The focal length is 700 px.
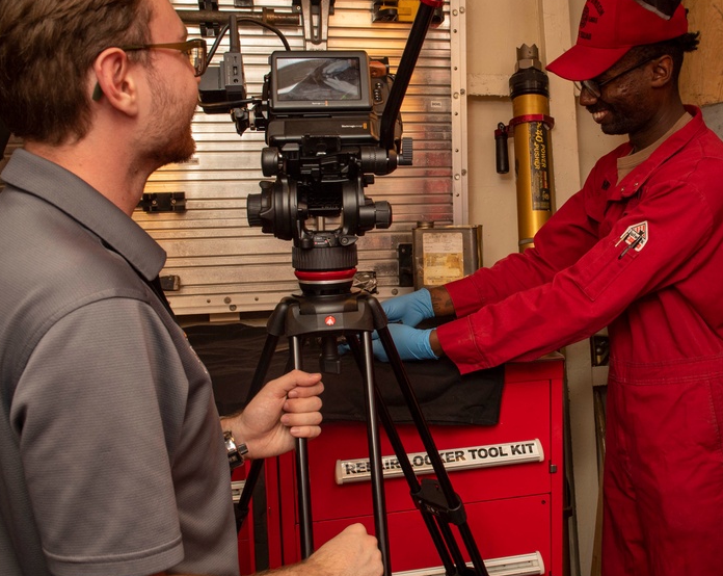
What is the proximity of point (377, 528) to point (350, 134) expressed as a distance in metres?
0.66

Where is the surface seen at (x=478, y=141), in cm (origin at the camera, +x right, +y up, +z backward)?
(44, 55, -265)

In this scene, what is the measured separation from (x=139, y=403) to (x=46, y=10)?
46 cm

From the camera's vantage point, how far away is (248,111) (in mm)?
1346

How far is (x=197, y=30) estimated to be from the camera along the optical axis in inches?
87.4

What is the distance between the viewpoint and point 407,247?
241cm

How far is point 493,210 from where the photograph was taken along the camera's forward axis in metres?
2.69

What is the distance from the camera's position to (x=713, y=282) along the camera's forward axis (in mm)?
1614

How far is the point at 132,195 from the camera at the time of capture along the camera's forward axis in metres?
0.90

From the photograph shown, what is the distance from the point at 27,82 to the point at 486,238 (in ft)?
6.82

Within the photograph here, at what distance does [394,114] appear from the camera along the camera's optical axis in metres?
1.22

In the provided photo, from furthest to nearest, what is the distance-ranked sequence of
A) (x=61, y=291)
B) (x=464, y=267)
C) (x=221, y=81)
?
(x=464, y=267) → (x=221, y=81) → (x=61, y=291)

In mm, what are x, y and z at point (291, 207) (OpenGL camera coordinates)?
(-121, 139, -1215)

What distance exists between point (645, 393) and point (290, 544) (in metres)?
0.92

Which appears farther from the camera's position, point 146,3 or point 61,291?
point 146,3

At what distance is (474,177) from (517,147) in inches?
10.1

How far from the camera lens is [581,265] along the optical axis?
5.21ft

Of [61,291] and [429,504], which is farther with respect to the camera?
[429,504]

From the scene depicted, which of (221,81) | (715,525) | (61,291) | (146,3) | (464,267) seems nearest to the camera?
(61,291)

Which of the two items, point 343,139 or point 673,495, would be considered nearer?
point 343,139

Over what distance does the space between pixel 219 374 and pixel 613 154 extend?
4.07 feet

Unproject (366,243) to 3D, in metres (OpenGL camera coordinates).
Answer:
(0.02, 0.15, -2.42)

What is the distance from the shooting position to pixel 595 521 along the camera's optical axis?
8.36ft
